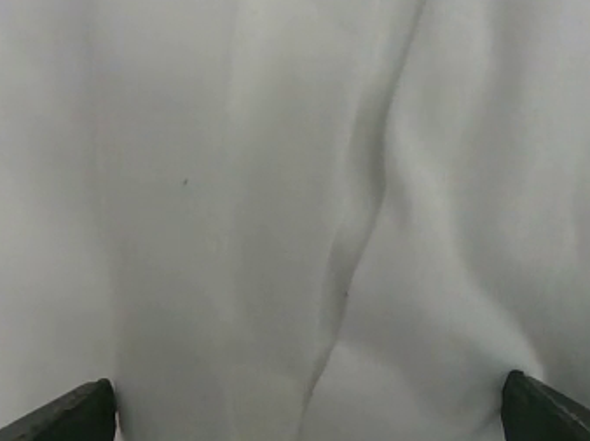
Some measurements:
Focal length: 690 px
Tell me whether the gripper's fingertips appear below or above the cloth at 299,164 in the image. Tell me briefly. The gripper's fingertips appear below the cloth at 299,164 in the image.
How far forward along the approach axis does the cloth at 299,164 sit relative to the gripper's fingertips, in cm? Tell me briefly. It's 3.7 cm.
